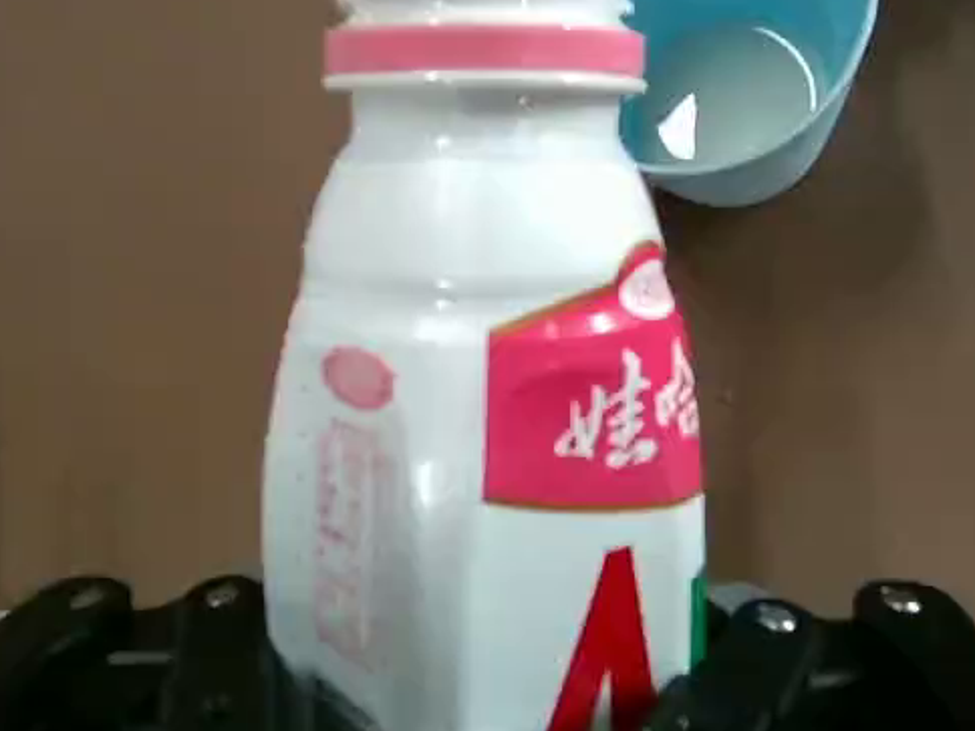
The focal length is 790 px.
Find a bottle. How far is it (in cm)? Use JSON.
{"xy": [484, 399], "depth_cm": 8.4}
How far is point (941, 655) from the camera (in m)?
0.094
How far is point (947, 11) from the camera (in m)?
0.227
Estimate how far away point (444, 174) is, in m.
0.088
